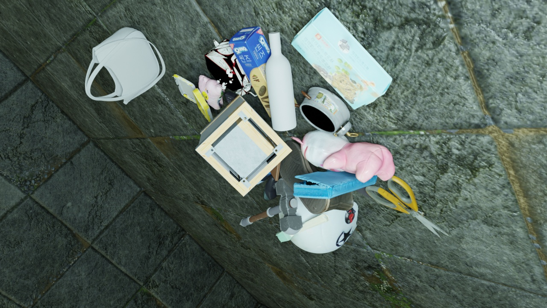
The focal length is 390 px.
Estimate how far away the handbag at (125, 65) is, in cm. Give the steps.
Endpoints: (86, 94), (154, 45)
True size ≈ 23.6 cm
Apparent size = √((154 - 86)² + (94 - 45)²) = 84 px
Distance from the camera = focal length × true size / apparent size = 390 × 23.6 / 84 = 109.6 cm
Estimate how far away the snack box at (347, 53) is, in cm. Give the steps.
Endpoints: (306, 24), (377, 98)
True size ≈ 17.9 cm
Apparent size = √((377 - 306)² + (98 - 24)²) = 103 px
Distance from the camera = focal length × true size / apparent size = 390 × 17.9 / 103 = 67.8 cm
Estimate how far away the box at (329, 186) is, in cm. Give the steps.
Endpoints: (294, 183), (375, 183)
True size ≈ 17.7 cm
Apparent size = 375 - 294 = 81 px
Distance from the camera = focal length × true size / apparent size = 390 × 17.7 / 81 = 85.2 cm
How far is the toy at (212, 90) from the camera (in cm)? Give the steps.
Endpoints: (200, 75), (219, 109)
True size ≈ 10.5 cm
Apparent size = √((219 - 200)² + (109 - 75)²) = 39 px
Distance from the camera = focal length × true size / apparent size = 390 × 10.5 / 39 = 105.0 cm
